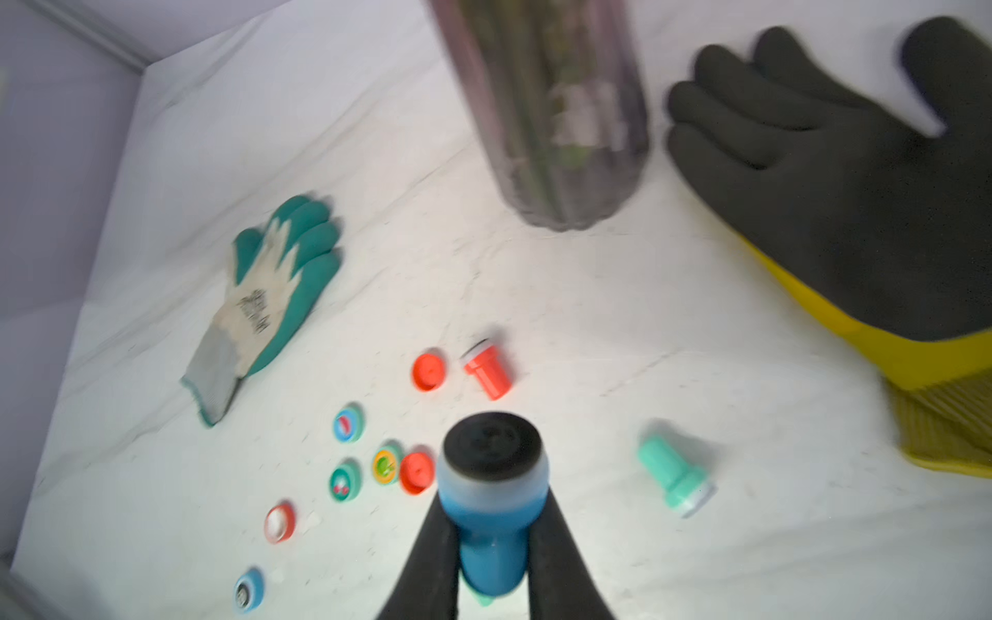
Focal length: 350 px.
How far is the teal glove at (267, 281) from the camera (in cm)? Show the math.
Actual size ≈ 23.0 cm
Edge pixels: (192, 394), (321, 202)
Size in the image = √((321 - 192)² + (394 - 202)²) = 231 px
Distance = focal length · actual size / size in the image = 350 · 23.0 / 231 = 34.8 cm
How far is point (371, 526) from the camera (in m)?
0.264
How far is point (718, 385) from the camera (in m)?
0.197
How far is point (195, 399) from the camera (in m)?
0.349
